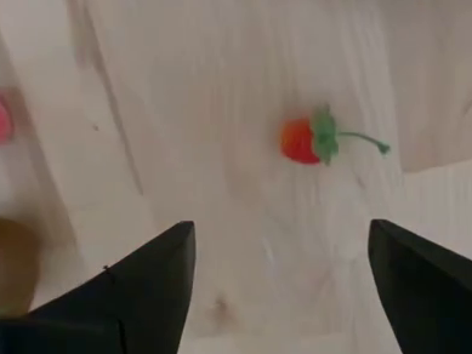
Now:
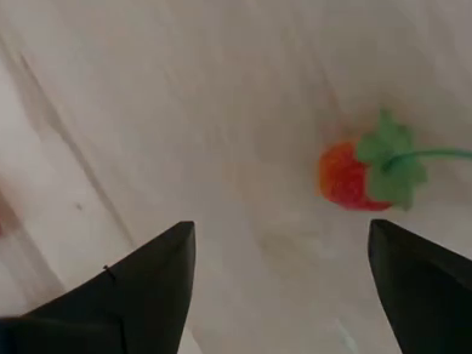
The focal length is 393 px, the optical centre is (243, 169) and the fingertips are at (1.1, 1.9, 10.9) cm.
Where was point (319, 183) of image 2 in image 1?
[280, 139]
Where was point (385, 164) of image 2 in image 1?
[321, 136]
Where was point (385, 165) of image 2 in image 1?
[321, 137]
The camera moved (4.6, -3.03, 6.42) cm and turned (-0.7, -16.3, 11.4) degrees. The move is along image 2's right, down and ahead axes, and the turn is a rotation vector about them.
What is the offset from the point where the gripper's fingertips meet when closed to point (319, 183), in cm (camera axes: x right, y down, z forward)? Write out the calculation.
Match in image 1: (280, 139)
Lens distortion: small
Corrected for the turn = (280, 139) rotated by (0.7, 16.3, -11.4) degrees = (391, 113)
Disparity in x = 391 - 319 = 72 px
Pixels from centre = 391 - 243 = 148 px
Depth = (focal length * move right - pixels from centre * move ahead) / disparity = (393 * 4.6 - 148 * 6.42) / 72 = (1807.8 - 950.16) / 72 = 857.64 / 72 = 11.9 cm
Right of the camera = (x - centre x) * depth / focal length = (319 - 243) * 11.9 / 393 = 2.3 cm
Down from the camera = (y - centre y) * depth / focal length = (183 - 169) * 11.9 / 393 = 0.4 cm
From the fingertips = (right, down, depth) - fingertips = (2.3, 0.4, 11.9) - (1.1, 1.9, 10.9) = (1.2, -1.5, 1.0) cm
Would closing now pinch that exact spot? maybe
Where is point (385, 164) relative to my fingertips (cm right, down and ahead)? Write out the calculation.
Match in image 1: (321, 136)
Lens distortion: small
Corrected for the turn = (321, 136) rotated by (0.7, 16.3, -11.4) degrees = (437, 99)
Disparity in y = 99 - 164 = -65 px
Pixels from centre = 99 - 169 = -70 px
Depth = (focal length * move down - pixels from centre * move ahead) / disparity = (393 * (-3.03) - (-70) * 6.42) / (-65) = (-1190.79 - (-449.4)) / (-65) = -741.39 / (-65) = 11.4 cm
Right of the camera = (x - centre x) * depth / focal length = (385 - 243) * 11.4 / 393 = 4.1 cm
Down from the camera = (y - centre y) * depth / focal length = (164 - 169) * 11.4 / 393 = -0.1 cm
From the fingertips = (right, down, depth) - fingertips = (4.1, -0.1, 11.4) - (1.1, 1.9, 10.9) = (3.0, -2.0, 0.5) cm
Would closing now pinch that exact spot? maybe
